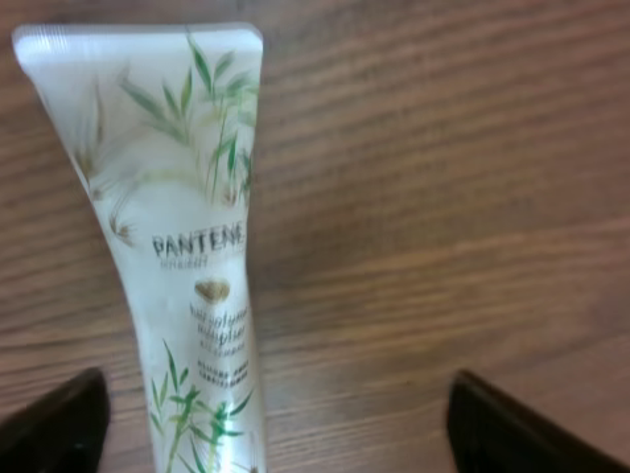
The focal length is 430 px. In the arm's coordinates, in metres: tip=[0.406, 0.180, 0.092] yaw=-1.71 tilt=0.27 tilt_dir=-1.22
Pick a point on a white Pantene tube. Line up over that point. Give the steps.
White Pantene tube: pixel (149, 87)
Where the gripper would land: (240, 295)
Gap right in the image ≈ -0.024 m
Gap up in the image ≈ 0.065 m
Image right, in the arm's axes = (cos(yaw), sin(yaw)) = (cos(-1.71), sin(-1.71)) = (-0.139, -0.990)
Image up, in the arm's axes = (-sin(yaw), cos(yaw)) = (0.990, -0.139)
Move = gap right × image right + gap up × image up = -0.024 × (-0.139, -0.990) + 0.065 × (0.990, -0.139) = (0.068, 0.015) m
New position = tip + move = (0.406, 0.180) + (0.068, 0.015) = (0.474, 0.195) m
Distance to move = √(0.068² + 0.015²) = 0.070 m
Already lined up (within 0.02 m)? 0.070 ≥ 0.02, so no
